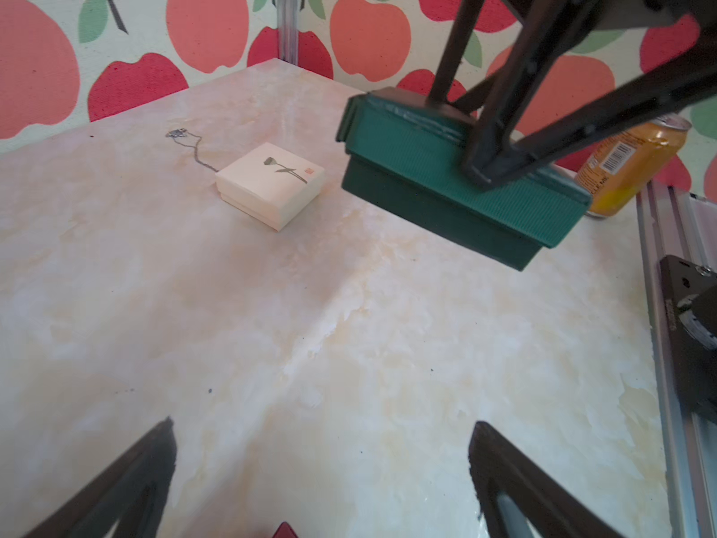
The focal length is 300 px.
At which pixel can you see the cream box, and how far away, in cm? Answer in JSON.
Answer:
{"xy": [272, 182], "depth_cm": 31.7}

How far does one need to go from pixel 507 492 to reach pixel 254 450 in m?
0.166

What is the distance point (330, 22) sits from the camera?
632 millimetres

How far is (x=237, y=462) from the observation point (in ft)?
0.621

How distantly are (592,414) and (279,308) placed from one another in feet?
0.865

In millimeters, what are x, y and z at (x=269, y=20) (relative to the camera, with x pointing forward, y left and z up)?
(631, 198, 512)

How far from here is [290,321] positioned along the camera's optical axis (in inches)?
10.17

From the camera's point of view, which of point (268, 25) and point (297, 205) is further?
point (268, 25)

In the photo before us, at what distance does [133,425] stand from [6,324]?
140mm

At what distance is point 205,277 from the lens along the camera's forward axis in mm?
268

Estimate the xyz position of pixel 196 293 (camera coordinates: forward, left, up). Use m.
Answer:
(0.256, 0.146, -0.021)

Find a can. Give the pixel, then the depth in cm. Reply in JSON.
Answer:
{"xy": [631, 162], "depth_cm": 38.6}

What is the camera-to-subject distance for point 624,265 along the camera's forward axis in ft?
1.279

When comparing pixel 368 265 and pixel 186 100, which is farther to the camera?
pixel 186 100

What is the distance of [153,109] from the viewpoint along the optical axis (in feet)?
1.430

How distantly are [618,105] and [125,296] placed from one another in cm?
32.0

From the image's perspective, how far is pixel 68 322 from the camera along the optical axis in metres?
0.218

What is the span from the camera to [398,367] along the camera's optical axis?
0.827ft
